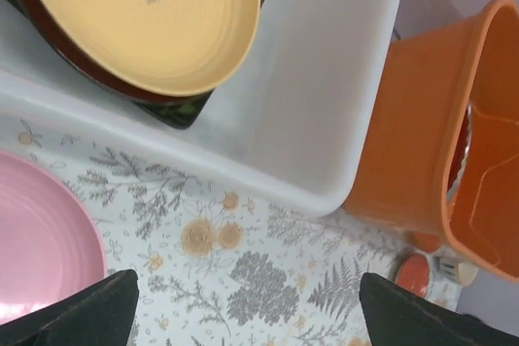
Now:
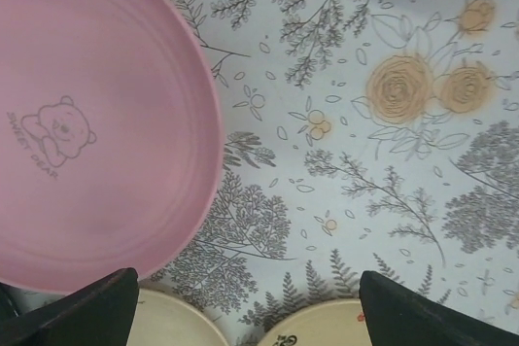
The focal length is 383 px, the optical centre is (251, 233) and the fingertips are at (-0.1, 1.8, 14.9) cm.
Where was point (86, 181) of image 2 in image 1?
out of view
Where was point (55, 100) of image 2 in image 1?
out of view
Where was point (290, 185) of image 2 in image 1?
[138, 300]
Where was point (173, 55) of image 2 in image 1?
[65, 223]
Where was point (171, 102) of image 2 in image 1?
[57, 252]
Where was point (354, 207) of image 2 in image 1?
[178, 309]
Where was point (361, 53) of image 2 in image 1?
[177, 219]
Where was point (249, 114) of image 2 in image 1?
[112, 257]
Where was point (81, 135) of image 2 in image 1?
out of view
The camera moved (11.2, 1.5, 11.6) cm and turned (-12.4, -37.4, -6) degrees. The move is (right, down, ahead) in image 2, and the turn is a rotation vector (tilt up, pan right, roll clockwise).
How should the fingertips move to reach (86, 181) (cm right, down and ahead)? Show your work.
Match in image 1: out of view, so can't triangulate
Estimated depth ≈ 24.3 cm
Right of the camera ≈ -10.6 cm
Down from the camera ≈ -3.4 cm
From the fingertips = (right, down, depth) - fingertips = (-10.6, -3.4, 24.3) - (-0.1, 1.8, 14.9) = (-10.5, -5.2, 9.4) cm
Would closing now pinch that exact spot? no
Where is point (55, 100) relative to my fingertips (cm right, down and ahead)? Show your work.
Match in image 1: out of view, so can't triangulate
Estimated depth ≈ 22.4 cm
Right of the camera ≈ -11.6 cm
Down from the camera ≈ -7.9 cm
From the fingertips = (right, down, depth) - fingertips = (-11.6, -7.9, 22.4) - (-0.1, 1.8, 14.9) = (-11.5, -9.7, 7.5) cm
Would closing now pinch that exact spot? no
